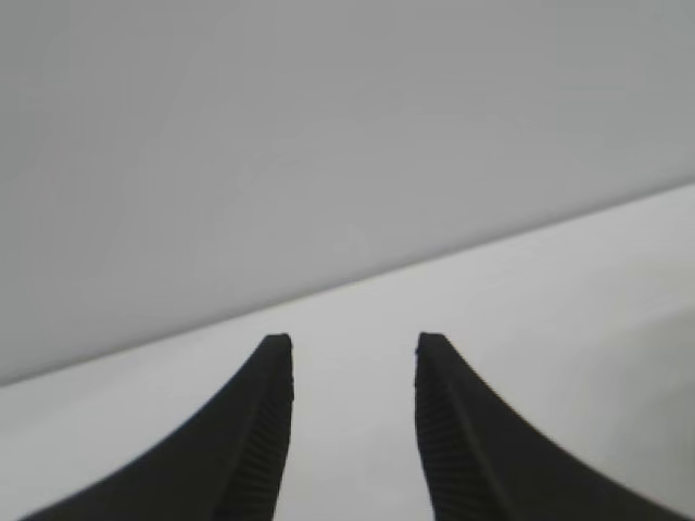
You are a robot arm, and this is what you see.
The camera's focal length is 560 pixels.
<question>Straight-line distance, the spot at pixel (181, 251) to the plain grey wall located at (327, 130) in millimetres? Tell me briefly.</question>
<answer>Roughly 141 mm.</answer>
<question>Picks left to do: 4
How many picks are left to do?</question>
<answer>There are 4 picks left to do.</answer>
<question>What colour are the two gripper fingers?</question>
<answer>The two gripper fingers are black.</answer>
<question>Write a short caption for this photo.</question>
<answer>An open two-fingered gripper points at a bare scene with a slanting edge across it.</answer>
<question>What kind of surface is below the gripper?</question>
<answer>A plain, pale, empty surface</answer>
